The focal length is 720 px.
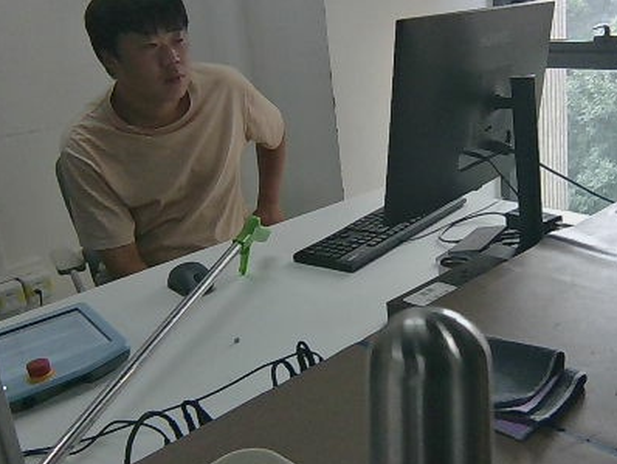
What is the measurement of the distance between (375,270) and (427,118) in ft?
1.05

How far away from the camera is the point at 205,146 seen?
180.5 cm

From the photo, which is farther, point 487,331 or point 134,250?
point 134,250

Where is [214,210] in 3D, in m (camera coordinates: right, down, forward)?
(-0.234, -0.056, 1.850)

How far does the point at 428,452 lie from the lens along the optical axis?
117 millimetres

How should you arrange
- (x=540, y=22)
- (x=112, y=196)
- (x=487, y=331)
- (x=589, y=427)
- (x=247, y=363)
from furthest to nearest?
(x=112, y=196) → (x=540, y=22) → (x=247, y=363) → (x=487, y=331) → (x=589, y=427)

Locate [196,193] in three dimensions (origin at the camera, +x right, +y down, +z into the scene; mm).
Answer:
(-277, -97, 1823)

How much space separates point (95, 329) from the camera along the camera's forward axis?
1.15 meters

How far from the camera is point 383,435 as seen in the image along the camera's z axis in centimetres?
12.3

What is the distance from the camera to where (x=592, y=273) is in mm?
952

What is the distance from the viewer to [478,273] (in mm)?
1088

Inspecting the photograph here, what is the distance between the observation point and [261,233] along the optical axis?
1350 mm

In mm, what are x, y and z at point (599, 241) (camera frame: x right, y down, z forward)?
(439, 15, 1057)

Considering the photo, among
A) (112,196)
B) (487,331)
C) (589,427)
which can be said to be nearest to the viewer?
(589,427)

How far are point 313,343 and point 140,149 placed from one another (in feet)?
2.82

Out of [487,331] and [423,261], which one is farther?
[423,261]

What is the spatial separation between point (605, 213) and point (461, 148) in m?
0.27

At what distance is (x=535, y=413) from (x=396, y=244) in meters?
0.76

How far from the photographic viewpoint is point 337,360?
810mm

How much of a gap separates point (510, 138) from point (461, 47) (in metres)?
0.27

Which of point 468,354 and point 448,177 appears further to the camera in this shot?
point 448,177

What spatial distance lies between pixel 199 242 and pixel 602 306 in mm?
1171

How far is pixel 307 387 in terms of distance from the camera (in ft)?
2.51
